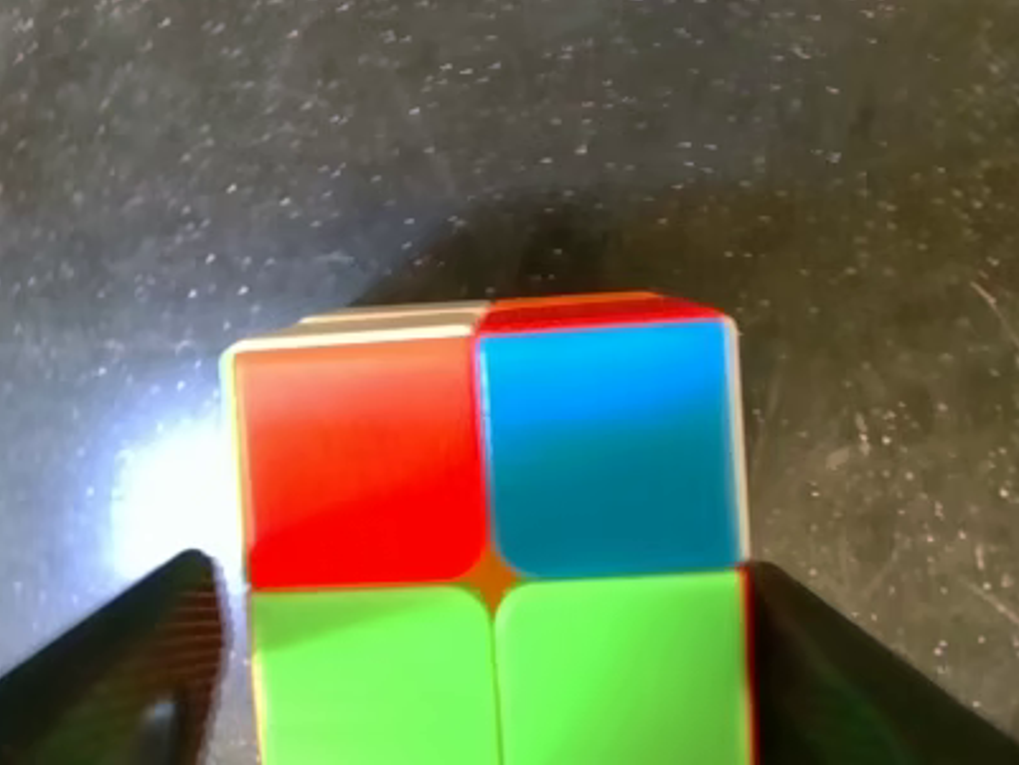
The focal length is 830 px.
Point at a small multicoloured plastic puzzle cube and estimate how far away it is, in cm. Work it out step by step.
Position in the image: (494, 446)
Endpoints: (247, 549), (745, 526)
Span in pixels = sqrt((745 - 247)^2 + (549 - 526)^2) = 499 px
Real span: about 5.0 cm
Distance from the camera = focal length * real span / span in pixels = 830 * 5.0 / 499 = 8.3 cm
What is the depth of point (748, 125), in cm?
12.7
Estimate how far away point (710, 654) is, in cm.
8.2
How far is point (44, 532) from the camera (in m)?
0.140
